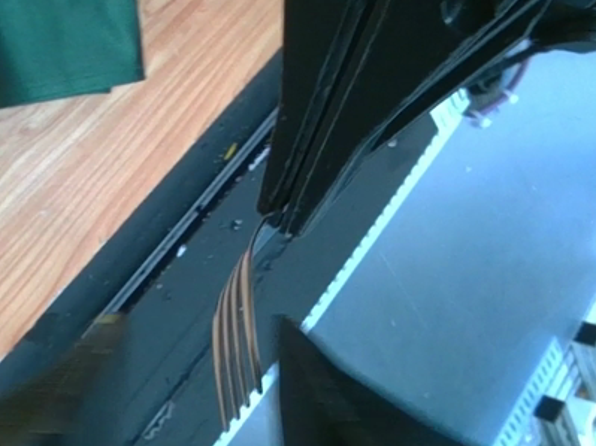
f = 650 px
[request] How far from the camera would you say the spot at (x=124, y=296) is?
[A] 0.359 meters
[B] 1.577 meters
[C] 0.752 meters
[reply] [A] 0.359 meters
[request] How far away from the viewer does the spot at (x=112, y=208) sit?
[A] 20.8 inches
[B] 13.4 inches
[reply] [B] 13.4 inches
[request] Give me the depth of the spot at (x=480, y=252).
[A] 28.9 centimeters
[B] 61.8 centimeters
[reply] [B] 61.8 centimeters
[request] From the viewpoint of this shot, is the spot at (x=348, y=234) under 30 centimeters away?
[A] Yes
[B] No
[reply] [B] No
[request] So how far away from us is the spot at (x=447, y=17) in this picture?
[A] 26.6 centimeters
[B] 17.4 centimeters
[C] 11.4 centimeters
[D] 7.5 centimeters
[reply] [C] 11.4 centimeters
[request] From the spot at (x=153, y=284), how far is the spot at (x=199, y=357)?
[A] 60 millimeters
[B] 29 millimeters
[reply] [A] 60 millimeters
